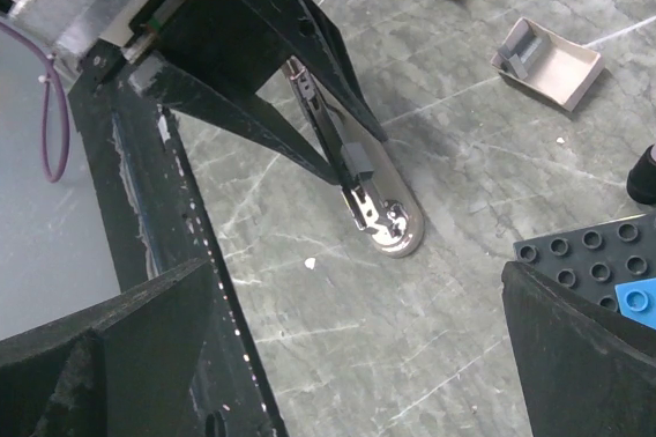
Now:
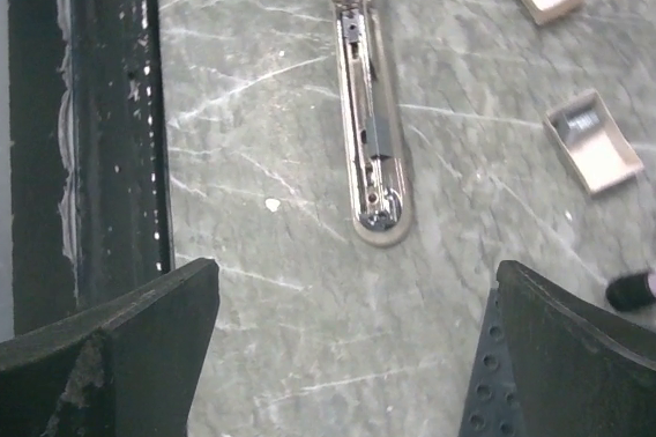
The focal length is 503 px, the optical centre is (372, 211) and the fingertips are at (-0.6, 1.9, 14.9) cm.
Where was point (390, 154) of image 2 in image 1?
[376, 170]
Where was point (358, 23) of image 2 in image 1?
[311, 82]
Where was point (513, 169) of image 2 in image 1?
[491, 127]
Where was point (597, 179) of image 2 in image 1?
[566, 93]
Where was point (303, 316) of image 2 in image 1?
[367, 349]
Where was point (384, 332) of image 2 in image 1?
[440, 333]
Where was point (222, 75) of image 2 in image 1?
[241, 180]
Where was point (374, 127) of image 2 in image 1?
[350, 153]
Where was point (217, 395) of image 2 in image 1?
out of view
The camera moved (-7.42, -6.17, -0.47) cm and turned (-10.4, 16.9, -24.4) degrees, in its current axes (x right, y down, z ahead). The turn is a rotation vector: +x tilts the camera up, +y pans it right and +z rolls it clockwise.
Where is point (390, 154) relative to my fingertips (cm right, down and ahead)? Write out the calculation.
In image 1: (376, 170)
Lens distortion: small
With the camera's turn undone = (376, 170) rotated by (10.4, -16.9, 24.4) degrees = (264, 48)
Parallax in x = 264 − 390 = -126 px
Pixels from centre = 264 − 372 = -108 px
Depth = (focal length × move right − pixels from centre × move ahead) ÷ parallax = (503 × (-7.42) − (-108) × (-0.47)) ÷ (-126) = (-3732.26 − 50.76) ÷ (-126) = -3783.02 ÷ (-126) = 30.0 cm
Right of the camera = (x − centre x) × depth ÷ focal length = (390 − 372) × 30.0 ÷ 503 = 1.1 cm
Down from the camera = (y − centre y) × depth ÷ focal length = (154 − 211) × 30.0 ÷ 503 = -3.4 cm
From the fingertips = (right, down, depth) − fingertips = (1.1, -3.4, 30.0) − (-0.6, 1.9, 14.9) = (1.7, -5.3, 15.1) cm
Would the fingertips close on that exact spot? no
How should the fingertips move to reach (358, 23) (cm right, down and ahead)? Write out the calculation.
In image 1: (311, 82)
Lens distortion: small
With the camera's turn undone = (311, 82) rotated by (10.4, -16.9, 24.4) degrees = (235, -82)
Parallax in x = 235 − 358 = -123 px
Pixels from centre = 235 − 372 = -137 px
Depth = (focal length × move right − pixels from centre × move ahead) ÷ parallax = (503 × (-7.42) − (-137) × (-0.47)) ÷ (-123) = (-3732.26 − 64.39) ÷ (-123) = -3796.65 ÷ (-123) = 30.9 cm
Right of the camera = (x − centre x) × depth ÷ focal length = (358 − 372) × 30.9 ÷ 503 = -0.9 cm
Down from the camera = (y − centre y) × depth ÷ focal length = (23 − 211) × 30.9 ÷ 503 = -11.5 cm
From the fingertips = (right, down, depth) − fingertips = (-0.9, -11.5, 30.9) − (-0.6, 1.9, 14.9) = (-0.3, -13.4, 16.0) cm
Would the fingertips close on that exact spot? no
